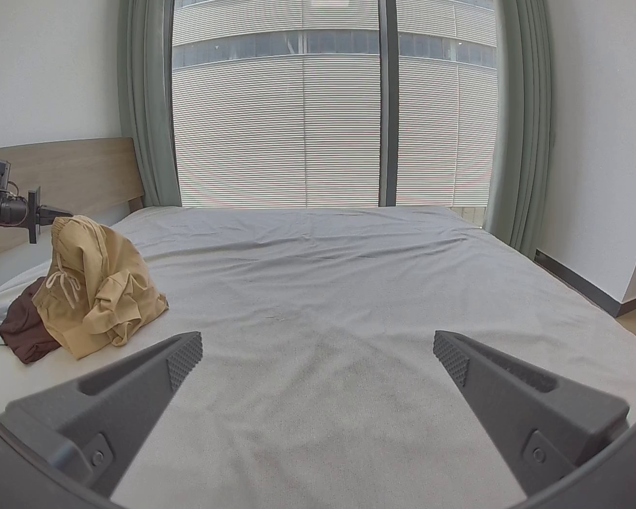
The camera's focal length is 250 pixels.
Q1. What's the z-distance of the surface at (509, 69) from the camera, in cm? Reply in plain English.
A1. In this image, the depth of the surface at (509, 69) is roughly 98.2 cm.

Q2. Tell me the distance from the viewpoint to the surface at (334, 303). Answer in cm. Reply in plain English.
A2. The camera sees the surface at (334, 303) at a depth of 62.4 cm.

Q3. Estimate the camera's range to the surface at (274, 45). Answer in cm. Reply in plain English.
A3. Along the camera's viewing axis, the surface at (274, 45) is 118.4 cm out.

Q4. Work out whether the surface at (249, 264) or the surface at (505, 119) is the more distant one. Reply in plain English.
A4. Out of the surface at (249, 264) and the surface at (505, 119), the one further from the camera is the surface at (505, 119).

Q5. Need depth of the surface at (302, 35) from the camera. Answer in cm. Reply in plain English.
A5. The camera's distance to the surface at (302, 35) comes out to 115.8 cm.

